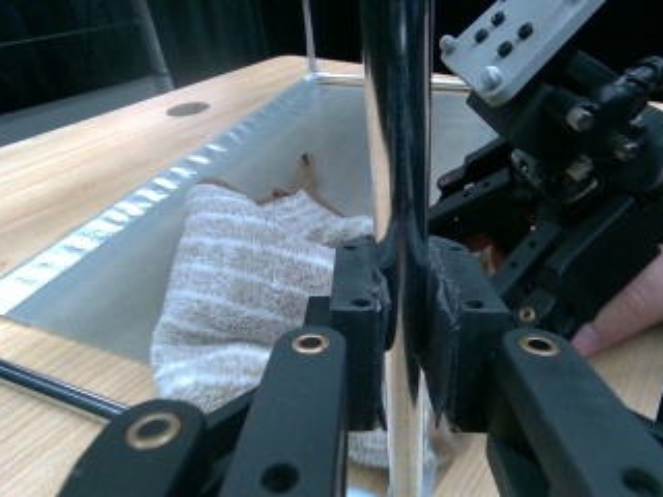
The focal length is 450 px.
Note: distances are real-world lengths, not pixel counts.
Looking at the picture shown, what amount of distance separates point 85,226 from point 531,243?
1.020ft

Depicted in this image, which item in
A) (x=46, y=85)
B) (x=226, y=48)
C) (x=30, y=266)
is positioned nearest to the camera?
(x=30, y=266)

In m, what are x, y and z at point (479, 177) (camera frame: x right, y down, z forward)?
(0.069, -0.033, 0.207)

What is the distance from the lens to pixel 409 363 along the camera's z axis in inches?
3.66

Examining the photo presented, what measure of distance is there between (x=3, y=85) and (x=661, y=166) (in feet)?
6.401

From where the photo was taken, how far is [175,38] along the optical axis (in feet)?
6.418

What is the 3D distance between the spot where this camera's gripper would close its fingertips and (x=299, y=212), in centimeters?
14.7

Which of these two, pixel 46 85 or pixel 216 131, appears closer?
pixel 216 131

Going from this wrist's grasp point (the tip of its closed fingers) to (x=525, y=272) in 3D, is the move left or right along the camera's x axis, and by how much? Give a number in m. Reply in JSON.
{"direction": "right", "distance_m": 0.052}

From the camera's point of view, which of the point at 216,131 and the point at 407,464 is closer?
the point at 407,464

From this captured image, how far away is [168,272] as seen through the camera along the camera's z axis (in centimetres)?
28.5

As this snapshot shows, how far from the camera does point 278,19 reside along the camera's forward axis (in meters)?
1.385

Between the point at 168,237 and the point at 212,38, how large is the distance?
210.9cm

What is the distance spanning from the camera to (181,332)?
20.1 centimetres

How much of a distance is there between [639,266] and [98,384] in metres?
0.234

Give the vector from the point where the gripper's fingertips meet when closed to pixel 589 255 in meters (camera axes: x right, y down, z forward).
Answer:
(0.068, -0.005, 0.028)

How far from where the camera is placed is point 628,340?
8.10 inches

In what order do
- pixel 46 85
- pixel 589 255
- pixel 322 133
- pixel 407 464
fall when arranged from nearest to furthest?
1. pixel 407 464
2. pixel 589 255
3. pixel 322 133
4. pixel 46 85

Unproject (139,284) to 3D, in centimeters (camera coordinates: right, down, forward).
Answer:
(-11.5, 2.2, 27.7)

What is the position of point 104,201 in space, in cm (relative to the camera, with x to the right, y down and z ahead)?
(-18.2, -3.8, 37.0)

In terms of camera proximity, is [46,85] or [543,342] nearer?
[543,342]

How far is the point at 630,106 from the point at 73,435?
0.241 meters

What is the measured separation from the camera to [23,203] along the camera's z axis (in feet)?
1.248

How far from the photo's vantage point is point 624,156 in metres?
0.135

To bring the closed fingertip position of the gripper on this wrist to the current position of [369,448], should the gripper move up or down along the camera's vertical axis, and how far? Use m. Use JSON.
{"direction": "down", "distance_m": 0.068}

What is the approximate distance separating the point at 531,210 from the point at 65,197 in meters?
0.362

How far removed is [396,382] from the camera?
94mm
